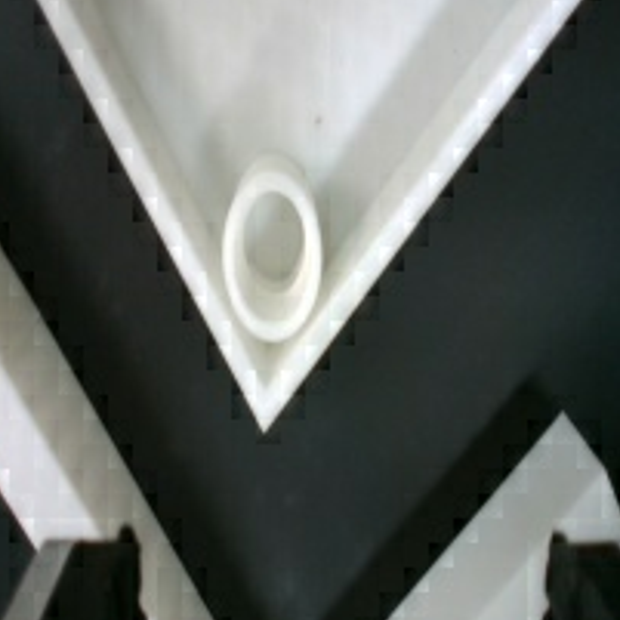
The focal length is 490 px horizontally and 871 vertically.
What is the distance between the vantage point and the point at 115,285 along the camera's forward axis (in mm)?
186

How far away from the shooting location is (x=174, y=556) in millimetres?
195

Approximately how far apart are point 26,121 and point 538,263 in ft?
0.635

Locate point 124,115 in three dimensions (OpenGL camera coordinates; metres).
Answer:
(-0.059, 0.035, -0.156)

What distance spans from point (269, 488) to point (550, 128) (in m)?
0.135

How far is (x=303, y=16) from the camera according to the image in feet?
0.564

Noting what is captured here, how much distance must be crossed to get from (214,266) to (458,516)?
0.119m

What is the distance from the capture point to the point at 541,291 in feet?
0.633

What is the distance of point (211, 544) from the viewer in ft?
0.674

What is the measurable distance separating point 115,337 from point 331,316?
0.284 ft

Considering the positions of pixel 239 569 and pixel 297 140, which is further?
pixel 239 569

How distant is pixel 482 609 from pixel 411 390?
0.053 metres

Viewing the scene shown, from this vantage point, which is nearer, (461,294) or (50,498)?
(50,498)

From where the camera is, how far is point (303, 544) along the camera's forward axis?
207 mm

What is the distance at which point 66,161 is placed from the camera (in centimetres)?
17.8

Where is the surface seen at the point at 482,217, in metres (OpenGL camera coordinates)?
(0.066, 0.020, -0.187)

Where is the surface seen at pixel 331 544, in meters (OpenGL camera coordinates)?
(0.009, -0.056, -0.208)

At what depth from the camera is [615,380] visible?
201 mm

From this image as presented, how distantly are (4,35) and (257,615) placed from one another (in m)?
0.159

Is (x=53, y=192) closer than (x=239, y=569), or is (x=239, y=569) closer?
(x=53, y=192)

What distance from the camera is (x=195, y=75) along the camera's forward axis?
0.571ft
